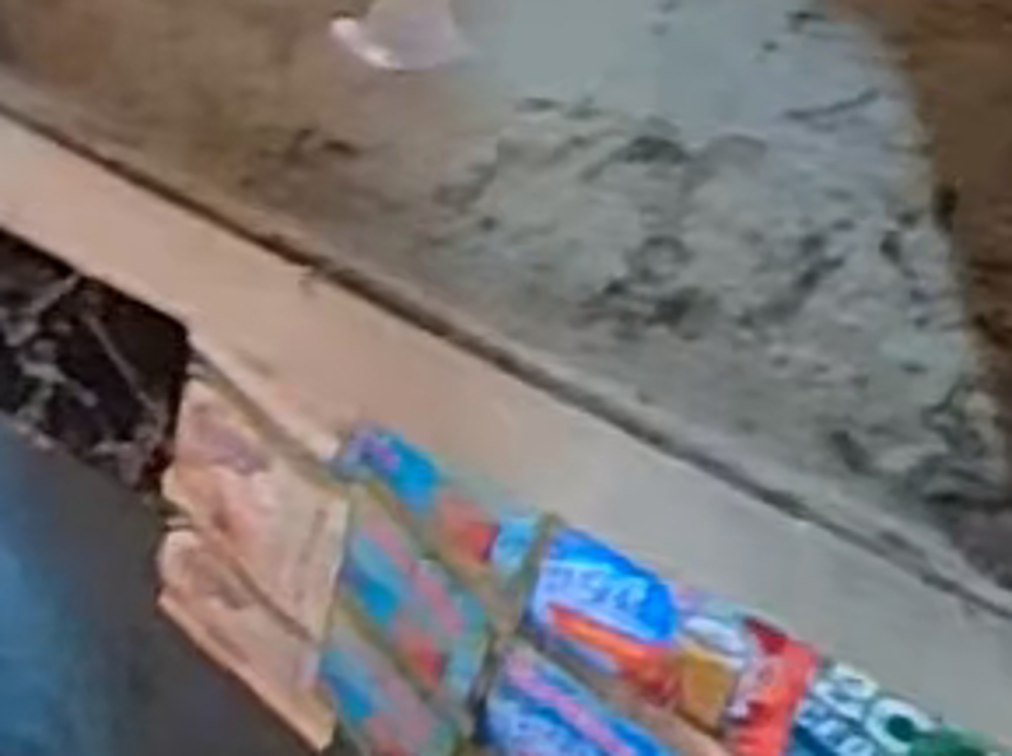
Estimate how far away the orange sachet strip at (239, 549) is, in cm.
93.4
